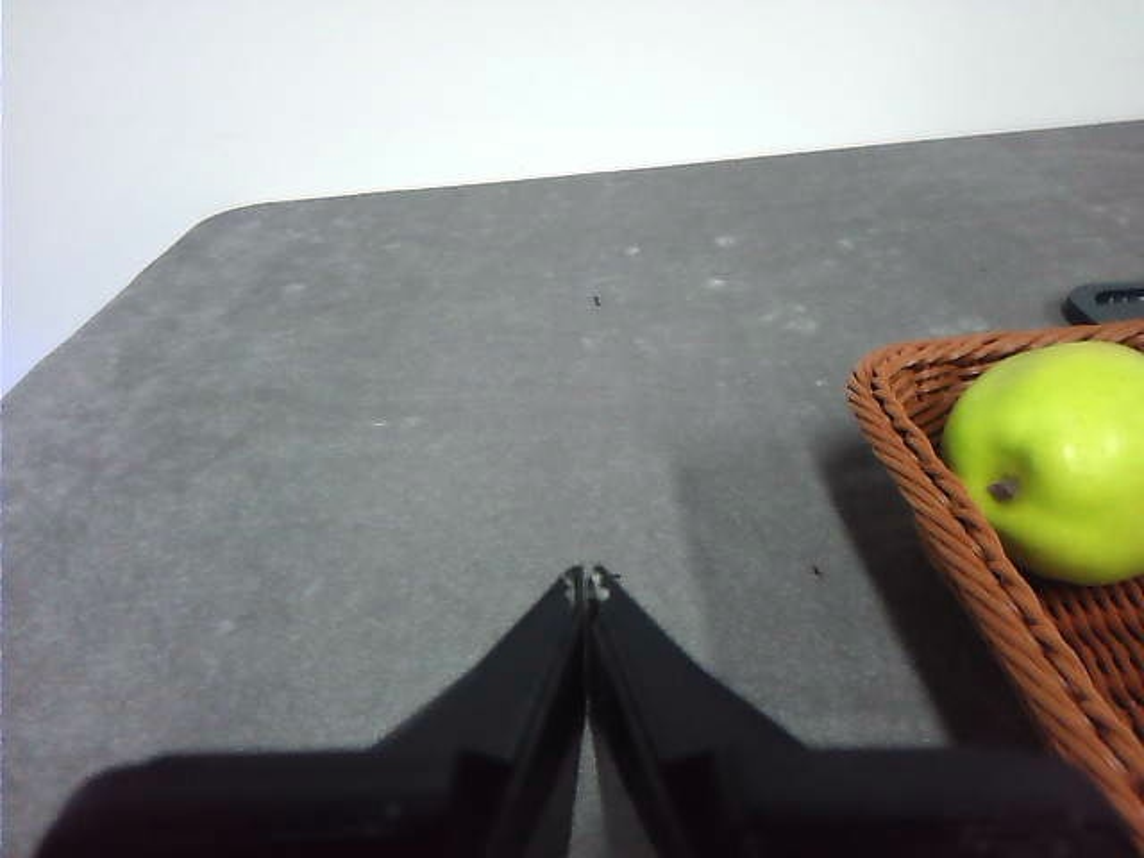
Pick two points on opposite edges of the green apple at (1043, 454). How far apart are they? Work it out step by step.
Physical size ≈ 6.9 cm
Endpoints: (1043, 347), (1043, 574)
Size in pixels = 574 - 347 = 227 px
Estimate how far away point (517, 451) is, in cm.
37.5
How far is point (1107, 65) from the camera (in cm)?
69.9
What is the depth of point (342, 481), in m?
0.366
